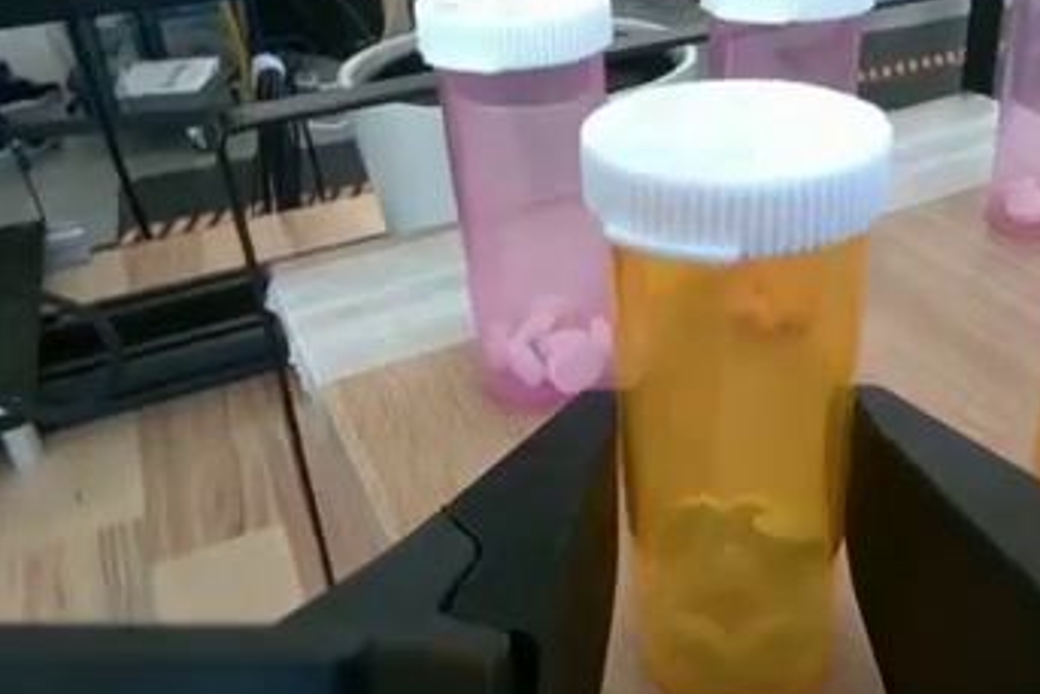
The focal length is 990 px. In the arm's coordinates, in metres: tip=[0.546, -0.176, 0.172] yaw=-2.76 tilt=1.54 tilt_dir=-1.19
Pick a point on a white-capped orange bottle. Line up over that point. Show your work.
White-capped orange bottle: pixel (735, 425)
Going straight down, the gripper lands at: (734, 427)
Error right in the image ≈ -0.001 m
Error up in the image ≈ -0.017 m
Image right, in the arm's axes = (cos(yaw), sin(yaw)) = (cos(-2.76), sin(-2.76)) = (-0.928, -0.372)
Image up, in the arm's axes = (-sin(yaw), cos(yaw)) = (0.372, -0.928)
Move = error right · image right + error up · image up = -0.001 · (-0.928, -0.372) + (-0.017) · (0.372, -0.928) = (-0.005, 0.016) m
Target = tip + move = (0.546, -0.176) + (-0.005, 0.016) = (0.541, -0.160) m
Length of the move = √((-0.005)² + 0.016²) = 0.017 m
Lined up before moving (within 0.02 m)? 0.017 < 0.02, so yes
